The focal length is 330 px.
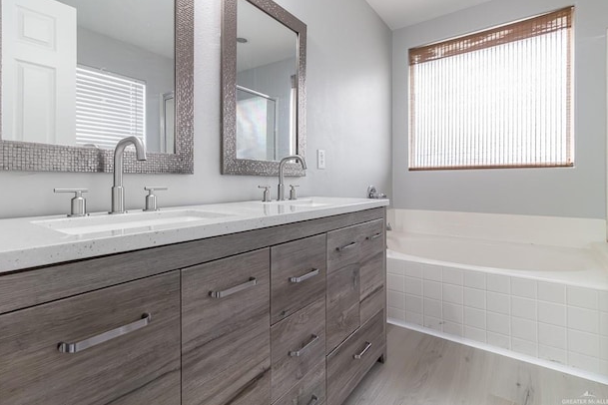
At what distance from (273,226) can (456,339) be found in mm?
1614

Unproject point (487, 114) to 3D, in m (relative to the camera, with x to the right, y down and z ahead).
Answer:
(1.51, -0.73, 2.70)

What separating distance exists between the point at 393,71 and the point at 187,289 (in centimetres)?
305

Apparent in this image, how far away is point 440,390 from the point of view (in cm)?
149

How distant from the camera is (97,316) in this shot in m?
0.53

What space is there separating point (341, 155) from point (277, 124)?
716mm

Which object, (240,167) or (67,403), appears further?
(240,167)

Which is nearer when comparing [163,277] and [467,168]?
[163,277]

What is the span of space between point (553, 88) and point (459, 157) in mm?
785

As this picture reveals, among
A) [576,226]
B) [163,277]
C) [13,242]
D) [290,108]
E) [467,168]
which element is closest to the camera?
[13,242]

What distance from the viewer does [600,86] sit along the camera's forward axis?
2250mm

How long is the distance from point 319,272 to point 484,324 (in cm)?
131

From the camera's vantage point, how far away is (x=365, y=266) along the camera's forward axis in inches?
56.3

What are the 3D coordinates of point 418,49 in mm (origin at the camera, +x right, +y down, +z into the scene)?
(1060, -1418, 3019)

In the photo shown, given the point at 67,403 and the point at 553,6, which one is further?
the point at 553,6

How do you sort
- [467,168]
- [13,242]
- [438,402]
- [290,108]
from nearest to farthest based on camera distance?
[13,242] < [438,402] < [290,108] < [467,168]

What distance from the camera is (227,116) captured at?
137 cm

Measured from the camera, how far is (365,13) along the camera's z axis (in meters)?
2.58

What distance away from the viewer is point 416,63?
120 inches

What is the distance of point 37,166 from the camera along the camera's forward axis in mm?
849

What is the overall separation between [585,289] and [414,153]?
1.78 m

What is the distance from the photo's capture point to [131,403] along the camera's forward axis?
0.58 meters

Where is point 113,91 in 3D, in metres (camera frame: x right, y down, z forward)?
(-0.60, -0.35, 1.02)
